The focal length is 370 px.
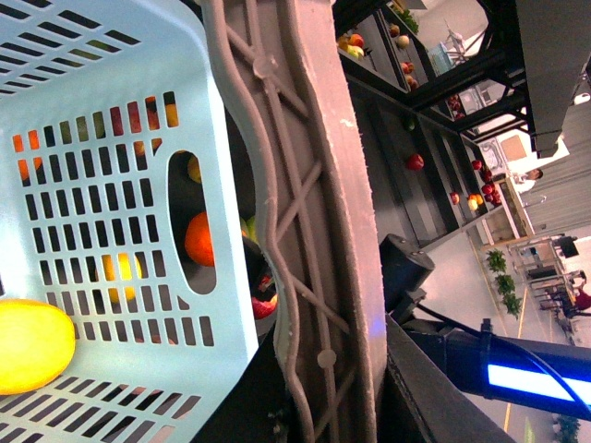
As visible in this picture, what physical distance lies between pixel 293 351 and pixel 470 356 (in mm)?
310

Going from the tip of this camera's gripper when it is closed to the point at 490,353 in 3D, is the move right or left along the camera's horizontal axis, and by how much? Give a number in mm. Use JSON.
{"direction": "right", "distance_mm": 157}

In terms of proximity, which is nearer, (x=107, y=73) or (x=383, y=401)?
(x=383, y=401)

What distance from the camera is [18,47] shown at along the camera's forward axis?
0.216 meters

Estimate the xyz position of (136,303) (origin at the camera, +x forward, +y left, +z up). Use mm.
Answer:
(285, 123, -60)

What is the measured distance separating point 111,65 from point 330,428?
0.882ft

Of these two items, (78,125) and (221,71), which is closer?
(221,71)

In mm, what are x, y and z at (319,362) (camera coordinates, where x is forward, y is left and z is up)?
(65, -4, -24)

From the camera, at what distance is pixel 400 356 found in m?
0.074

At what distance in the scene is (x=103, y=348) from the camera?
29.4 centimetres

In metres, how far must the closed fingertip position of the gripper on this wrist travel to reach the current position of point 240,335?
0.177

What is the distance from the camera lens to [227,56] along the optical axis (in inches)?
2.47

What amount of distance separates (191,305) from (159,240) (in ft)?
0.178

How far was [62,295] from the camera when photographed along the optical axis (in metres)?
0.293

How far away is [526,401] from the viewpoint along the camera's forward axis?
0.295 m

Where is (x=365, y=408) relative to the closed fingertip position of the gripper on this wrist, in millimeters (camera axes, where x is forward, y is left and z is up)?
(-37, -4, -11)

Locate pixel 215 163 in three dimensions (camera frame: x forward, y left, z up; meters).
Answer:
(0.248, 0.054, 0.042)

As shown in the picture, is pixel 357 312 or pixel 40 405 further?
pixel 40 405

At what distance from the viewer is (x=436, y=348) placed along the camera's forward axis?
332 mm

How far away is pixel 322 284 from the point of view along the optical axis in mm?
67

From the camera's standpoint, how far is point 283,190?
6.5 cm

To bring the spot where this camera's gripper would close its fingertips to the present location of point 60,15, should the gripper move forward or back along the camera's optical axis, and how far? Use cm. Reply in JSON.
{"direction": "forward", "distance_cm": 9.4}

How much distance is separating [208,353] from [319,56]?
0.262 meters

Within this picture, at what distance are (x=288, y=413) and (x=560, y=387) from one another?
0.317m

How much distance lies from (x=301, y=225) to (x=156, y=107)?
236mm
